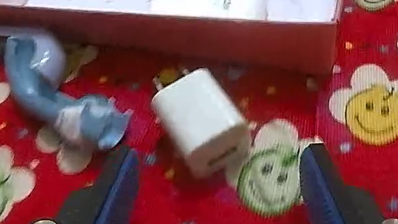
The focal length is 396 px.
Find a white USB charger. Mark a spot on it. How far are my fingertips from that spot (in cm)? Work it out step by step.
Where the fingertips would meet: at (224, 162), depth ~ 12.9 cm
White USB charger: at (200, 122), depth ~ 13.4 cm
Ahead = object depth - fingertip depth = 13.4 - 12.9 = 0.5 cm
Right of the fingertips ~ -0.8 cm
Down from the fingertips ~ -1.3 cm
Distance = sqrt(ahead**2 + right**2 + down**2) = sqrt(0.5**2 + (-0.8)**2 + (-1.3)**2) = 1.6 cm
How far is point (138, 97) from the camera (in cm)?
17.1
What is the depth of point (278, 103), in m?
0.162
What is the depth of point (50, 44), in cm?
17.4
